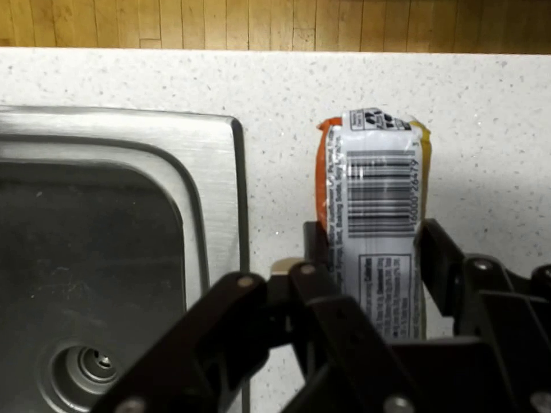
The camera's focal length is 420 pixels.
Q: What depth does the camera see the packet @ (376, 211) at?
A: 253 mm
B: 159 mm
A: B: 159 mm
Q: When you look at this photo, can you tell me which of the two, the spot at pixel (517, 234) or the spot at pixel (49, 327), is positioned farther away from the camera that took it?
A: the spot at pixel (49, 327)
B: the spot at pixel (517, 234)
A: A: the spot at pixel (49, 327)
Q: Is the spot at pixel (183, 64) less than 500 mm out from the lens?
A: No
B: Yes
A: B: Yes
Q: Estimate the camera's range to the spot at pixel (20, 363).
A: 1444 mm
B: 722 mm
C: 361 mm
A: C: 361 mm
